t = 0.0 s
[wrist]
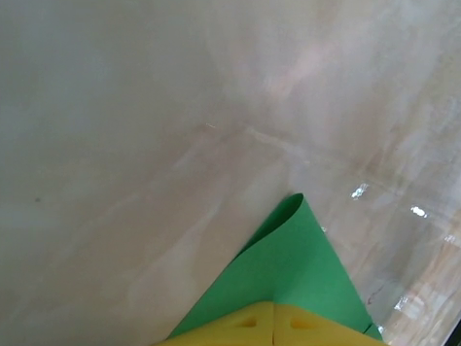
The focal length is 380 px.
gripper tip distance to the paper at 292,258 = 1.8 cm
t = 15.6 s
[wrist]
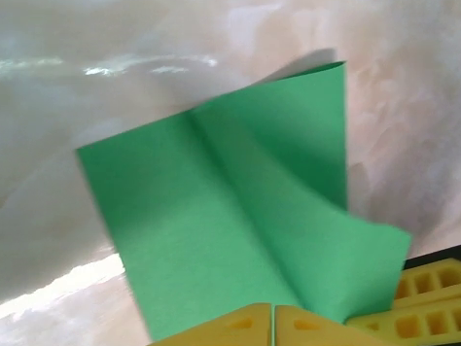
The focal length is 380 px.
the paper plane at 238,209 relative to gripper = 1.2 cm left, 0.7 cm up, 4.4 cm forward
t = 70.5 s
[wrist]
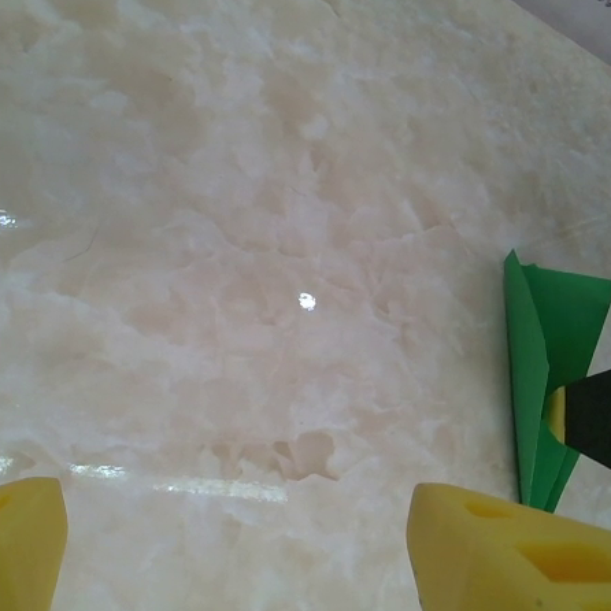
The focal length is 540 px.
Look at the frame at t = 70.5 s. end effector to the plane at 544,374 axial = 20.5 cm
